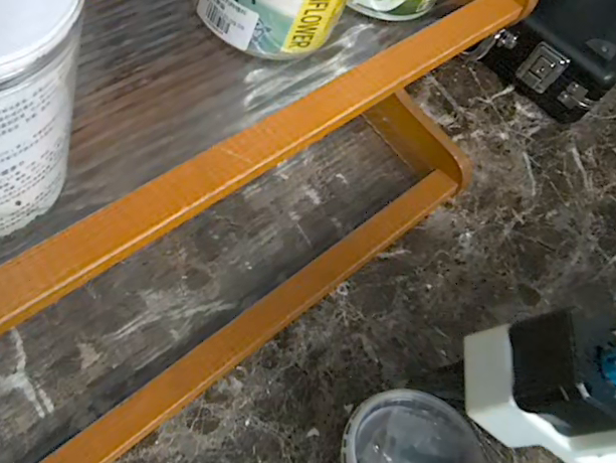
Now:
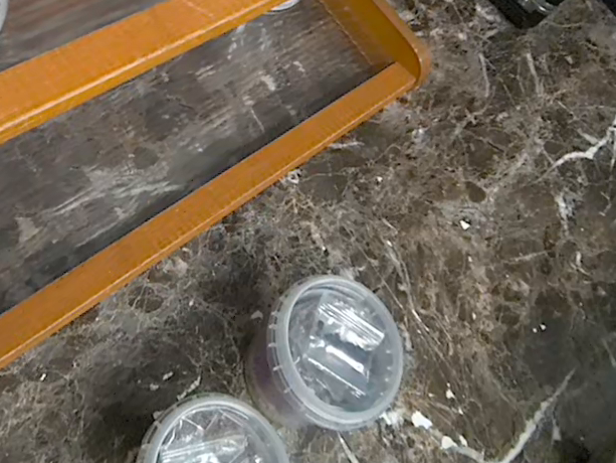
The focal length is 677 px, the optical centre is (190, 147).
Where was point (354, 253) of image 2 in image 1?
[407, 364]
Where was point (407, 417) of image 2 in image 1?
out of view
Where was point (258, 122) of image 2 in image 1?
[305, 236]
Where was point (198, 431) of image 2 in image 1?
out of view
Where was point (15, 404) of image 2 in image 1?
out of view
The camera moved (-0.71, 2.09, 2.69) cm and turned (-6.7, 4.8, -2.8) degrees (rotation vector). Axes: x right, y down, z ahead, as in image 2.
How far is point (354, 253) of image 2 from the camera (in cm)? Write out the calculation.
Match in image 1: (407, 364)
Lens distortion: small, but non-square pixels can throw off triangulation
Depth by eye ≈ 43.6 cm
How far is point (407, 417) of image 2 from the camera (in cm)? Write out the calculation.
Match in image 1: out of view, so can't triangulate
Depth by eye ≈ 39.6 cm
